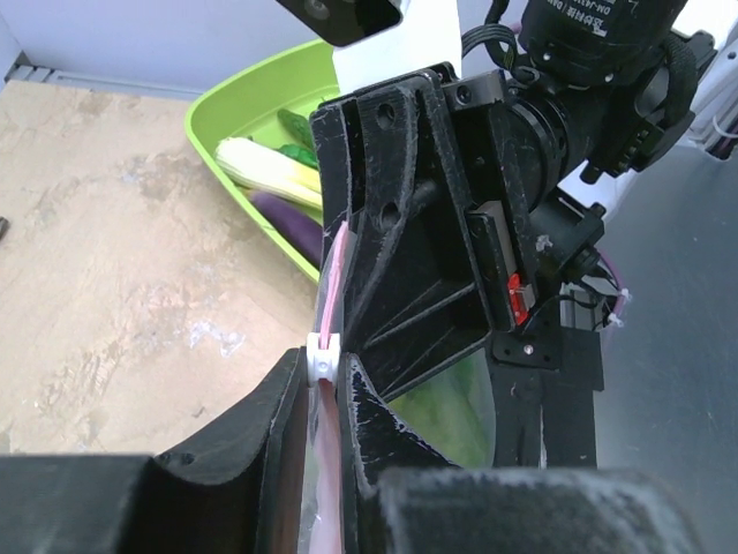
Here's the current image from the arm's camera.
**Can you tell how far the spot at pixel (292, 211) is from the camera in millimeters?**
563 mm

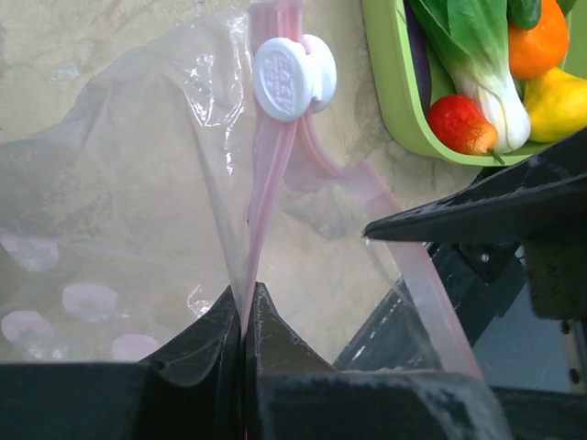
**Can you tell how far the spot at pixel (134, 341) is from the camera in millimeters?**
325 mm

